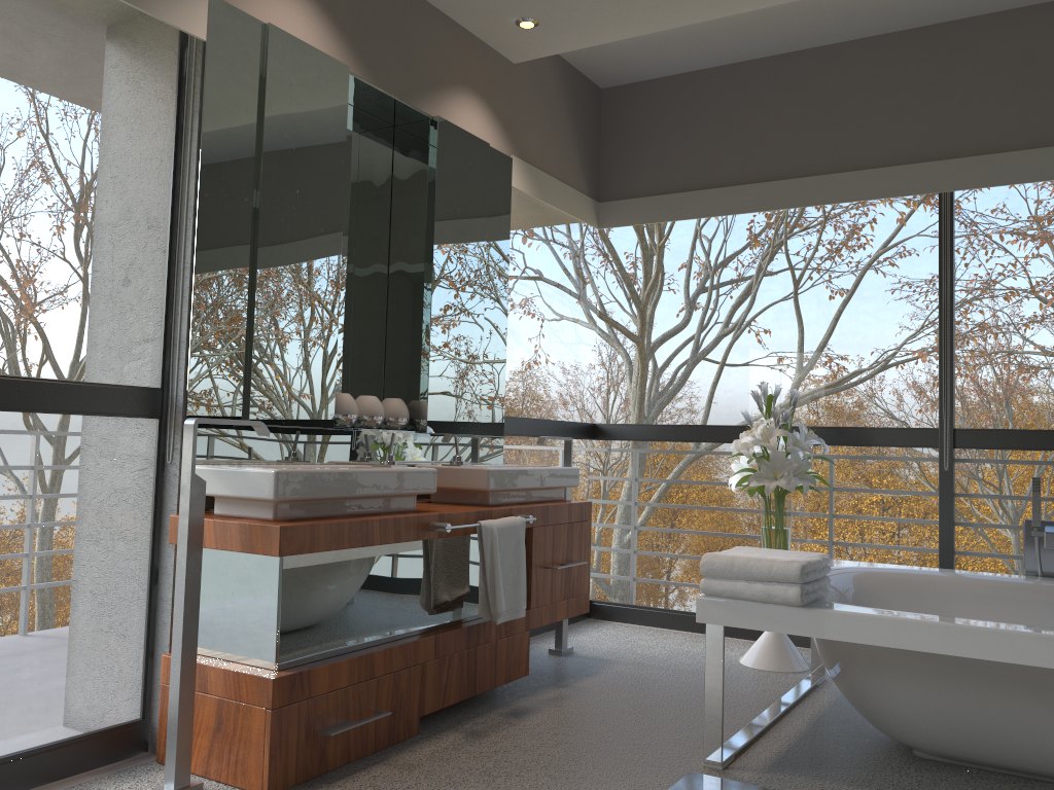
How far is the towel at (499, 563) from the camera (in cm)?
323.4
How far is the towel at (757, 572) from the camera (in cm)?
280.0
